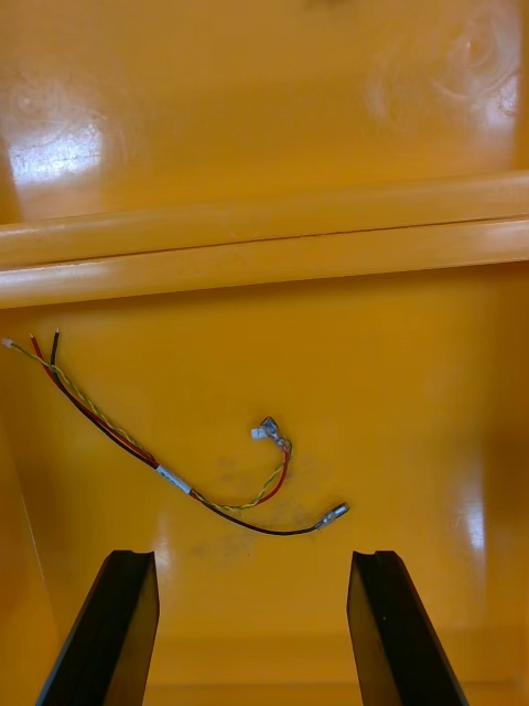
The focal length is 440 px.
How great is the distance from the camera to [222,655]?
28.4 centimetres

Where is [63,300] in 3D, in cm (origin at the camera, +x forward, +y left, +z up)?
(16.5, 7.3, 2.0)

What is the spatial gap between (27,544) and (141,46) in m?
0.283

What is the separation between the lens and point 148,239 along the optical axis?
158 millimetres

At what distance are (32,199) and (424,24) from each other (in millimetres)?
201

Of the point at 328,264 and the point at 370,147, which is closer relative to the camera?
the point at 328,264

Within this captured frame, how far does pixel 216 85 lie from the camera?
20.1 cm

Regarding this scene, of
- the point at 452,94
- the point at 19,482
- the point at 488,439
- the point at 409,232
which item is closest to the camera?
the point at 409,232

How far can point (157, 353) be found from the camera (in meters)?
0.235

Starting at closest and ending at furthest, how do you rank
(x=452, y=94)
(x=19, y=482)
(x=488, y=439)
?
(x=452, y=94) < (x=488, y=439) < (x=19, y=482)

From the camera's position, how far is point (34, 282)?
16.3cm

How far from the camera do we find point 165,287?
0.161 metres

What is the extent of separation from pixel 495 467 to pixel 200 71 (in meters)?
0.254

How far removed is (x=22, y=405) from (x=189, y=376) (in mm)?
99

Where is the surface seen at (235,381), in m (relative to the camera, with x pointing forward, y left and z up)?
(0.236, 0.011, -0.015)

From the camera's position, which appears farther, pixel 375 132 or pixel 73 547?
pixel 73 547

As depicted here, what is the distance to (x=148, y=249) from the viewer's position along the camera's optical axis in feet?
0.520

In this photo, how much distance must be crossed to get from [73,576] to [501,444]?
0.270m

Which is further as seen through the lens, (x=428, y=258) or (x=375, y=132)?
(x=375, y=132)

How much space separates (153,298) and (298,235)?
101 mm

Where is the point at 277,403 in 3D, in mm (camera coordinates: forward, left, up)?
(238, -12, -28)

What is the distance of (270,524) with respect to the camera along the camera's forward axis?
10.09 inches

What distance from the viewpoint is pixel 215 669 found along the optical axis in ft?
0.942
